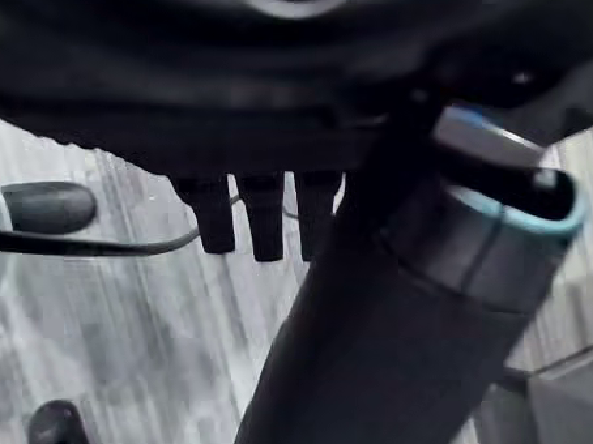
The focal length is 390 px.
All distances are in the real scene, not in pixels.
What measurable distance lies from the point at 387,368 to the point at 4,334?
27.26 inches

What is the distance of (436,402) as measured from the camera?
61 mm

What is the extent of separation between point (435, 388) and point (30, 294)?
26.45 inches

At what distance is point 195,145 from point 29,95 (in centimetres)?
2.6

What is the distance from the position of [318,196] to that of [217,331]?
534mm

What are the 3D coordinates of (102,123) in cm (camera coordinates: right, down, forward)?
(-3.3, -1.7, 7.3)

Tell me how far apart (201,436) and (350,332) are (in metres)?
0.663

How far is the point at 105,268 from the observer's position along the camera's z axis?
1.994ft

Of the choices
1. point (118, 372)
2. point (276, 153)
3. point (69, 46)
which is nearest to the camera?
point (69, 46)

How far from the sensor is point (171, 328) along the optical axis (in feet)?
2.027

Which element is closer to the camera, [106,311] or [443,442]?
[443,442]

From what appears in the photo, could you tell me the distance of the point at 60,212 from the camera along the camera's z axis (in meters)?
0.569

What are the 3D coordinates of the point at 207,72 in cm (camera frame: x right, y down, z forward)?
(-1.4, -2.3, 6.5)

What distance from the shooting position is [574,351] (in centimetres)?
72.3

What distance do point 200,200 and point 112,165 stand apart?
1.712 feet

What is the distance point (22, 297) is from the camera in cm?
59.3

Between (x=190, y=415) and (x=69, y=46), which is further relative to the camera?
(x=190, y=415)

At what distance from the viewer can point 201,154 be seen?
84 mm

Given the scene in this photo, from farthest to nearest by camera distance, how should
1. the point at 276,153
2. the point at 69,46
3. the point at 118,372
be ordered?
the point at 118,372
the point at 276,153
the point at 69,46

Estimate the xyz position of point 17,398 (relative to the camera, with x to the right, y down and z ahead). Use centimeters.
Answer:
(-39.9, 25.6, 58.9)

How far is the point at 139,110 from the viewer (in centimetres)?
7.0

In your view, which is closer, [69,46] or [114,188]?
[69,46]

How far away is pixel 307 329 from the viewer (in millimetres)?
69
